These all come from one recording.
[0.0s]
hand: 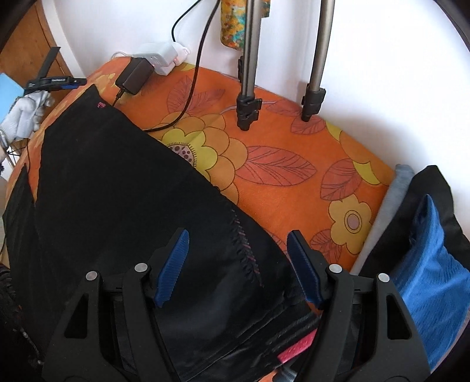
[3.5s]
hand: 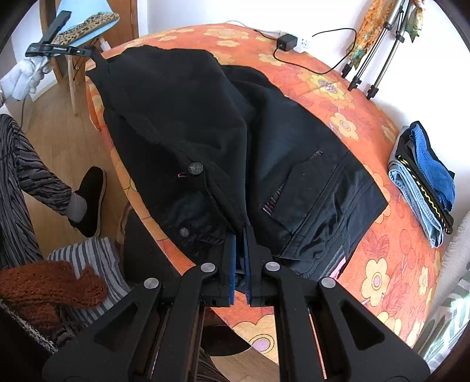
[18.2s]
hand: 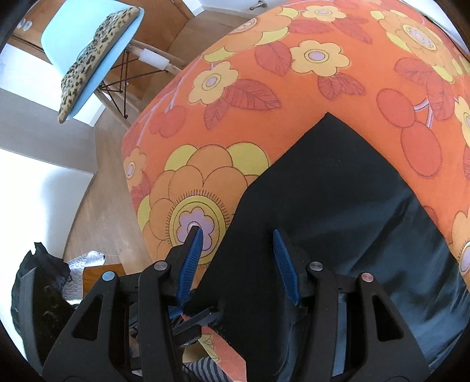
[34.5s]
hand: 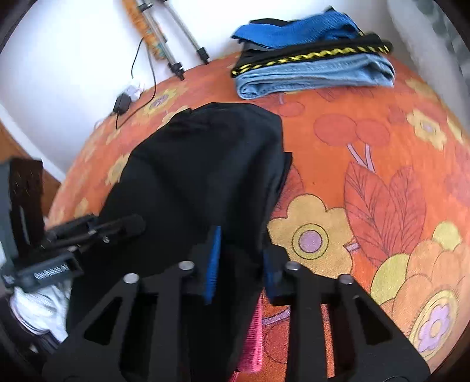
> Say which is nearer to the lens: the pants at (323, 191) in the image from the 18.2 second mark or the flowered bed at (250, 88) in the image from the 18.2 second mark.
The pants, it seems.
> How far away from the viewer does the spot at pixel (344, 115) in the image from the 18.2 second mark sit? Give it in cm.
12.0 cm, roughly.
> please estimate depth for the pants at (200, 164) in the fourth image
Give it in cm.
14.1 cm.
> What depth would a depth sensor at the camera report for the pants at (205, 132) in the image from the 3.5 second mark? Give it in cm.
18.6 cm from the camera.
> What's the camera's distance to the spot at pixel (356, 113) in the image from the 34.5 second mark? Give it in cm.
Around 15.7 cm.
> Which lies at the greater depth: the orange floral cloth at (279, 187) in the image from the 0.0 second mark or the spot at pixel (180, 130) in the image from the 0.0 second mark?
Probably the spot at pixel (180, 130) in the image from the 0.0 second mark.
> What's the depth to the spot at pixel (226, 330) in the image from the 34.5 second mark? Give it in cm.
That's 8.1 cm.
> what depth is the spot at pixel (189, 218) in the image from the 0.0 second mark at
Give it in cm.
I'd estimate 14.8 cm.
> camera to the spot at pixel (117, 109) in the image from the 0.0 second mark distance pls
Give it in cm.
Somewhere near 21.5 cm.
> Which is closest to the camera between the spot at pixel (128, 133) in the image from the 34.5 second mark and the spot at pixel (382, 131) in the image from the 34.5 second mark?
Looks like the spot at pixel (382, 131) in the image from the 34.5 second mark.
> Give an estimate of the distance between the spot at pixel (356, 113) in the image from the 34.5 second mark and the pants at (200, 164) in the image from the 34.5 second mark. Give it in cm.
roughly 17.5 cm
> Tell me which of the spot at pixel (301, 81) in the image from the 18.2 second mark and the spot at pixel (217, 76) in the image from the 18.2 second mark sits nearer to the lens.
The spot at pixel (301, 81) in the image from the 18.2 second mark is closer to the camera.
